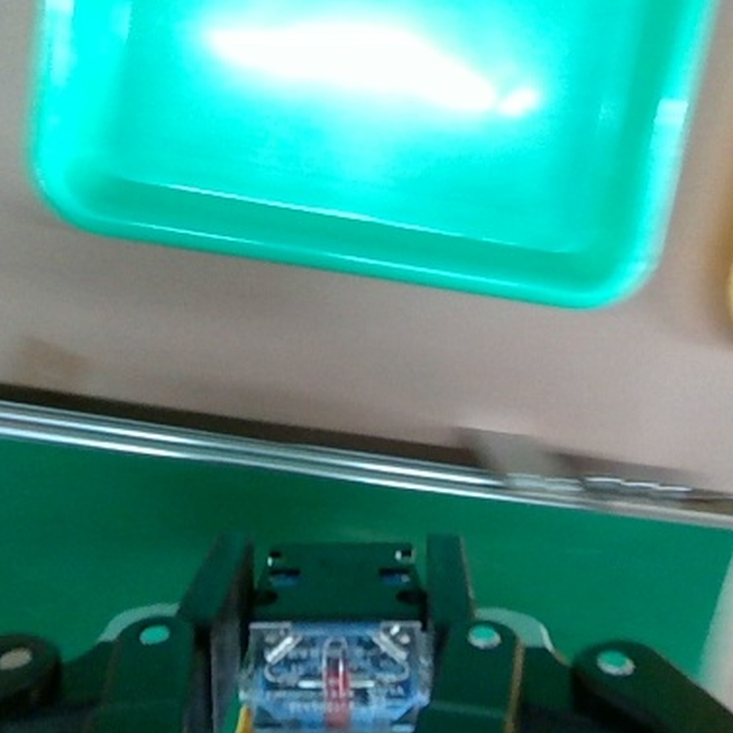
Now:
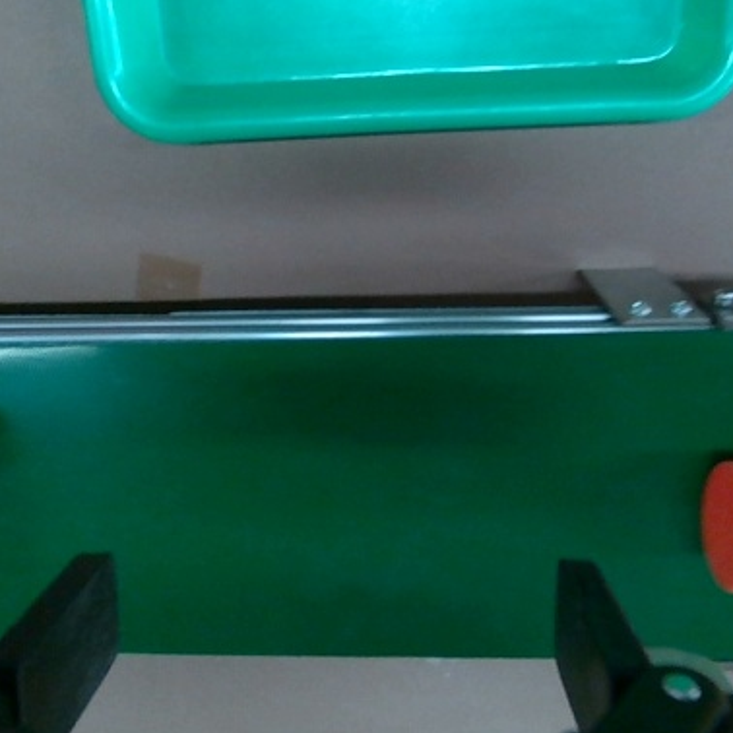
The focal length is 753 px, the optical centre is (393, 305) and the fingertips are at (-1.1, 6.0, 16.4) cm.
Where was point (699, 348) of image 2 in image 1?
[575, 525]
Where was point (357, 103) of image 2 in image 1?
[293, 235]
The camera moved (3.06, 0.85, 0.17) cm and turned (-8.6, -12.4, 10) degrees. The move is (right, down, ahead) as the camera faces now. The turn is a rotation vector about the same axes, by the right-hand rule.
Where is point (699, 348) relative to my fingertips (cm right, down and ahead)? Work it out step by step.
In image 1: (575, 525)
Lens distortion: small
With the camera's turn undone = (575, 525) rotated by (8.6, 12.4, -10) degrees = (780, 369)
Shift in x = 780 − 699 = 81 px
Pixels from centre = 780 − 393 = 387 px
Depth = (focal length × move right − pixels from centre × move ahead) / shift = (753 × 3.06 − 387 × 0.17) / 81 = (2304.18 − 65.79) / 81 = 2238.39 / 81 = 27.6 cm
Right of the camera = (x − centre x) × depth / focal length = (699 − 393) × 27.6 / 753 = 11.2 cm
Down from the camera = (y − centre y) × depth / focal length = (348 − 305) × 27.6 / 753 = 1.6 cm
Offset = (right, down, depth) − fingertips = (11.2, 1.6, 27.6) − (-1.1, 6.0, 16.4) = (12.3, -4.4, 11.2) cm
Between the fingers? no
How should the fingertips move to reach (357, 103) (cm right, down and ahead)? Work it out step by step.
In image 1: (293, 235)
Lens distortion: small
With the camera's turn undone = (293, 235) rotated by (8.6, 12.4, -10) degrees = (435, 124)
Shift in x = 435 − 357 = 78 px
Pixels from centre = 435 − 393 = 42 px
Depth = (focal length × move right − pixels from centre × move ahead) / shift = (753 × 3.06 − 42 × 0.17) / 78 = (2304.18 − 7.14) / 78 = 2297.04 / 78 = 29.4 cm
Right of the camera = (x − centre x) × depth / focal length = (357 − 393) × 29.4 / 753 = -1.4 cm
Down from the camera = (y − centre y) × depth / focal length = (103 − 305) × 29.4 / 753 = -7.9 cm
Offset = (right, down, depth) − fingertips = (-1.4, -7.9, 29.4) − (-1.1, 6.0, 16.4) = (-0.3, -13.9, 13.0) cm
Between the fingers? no
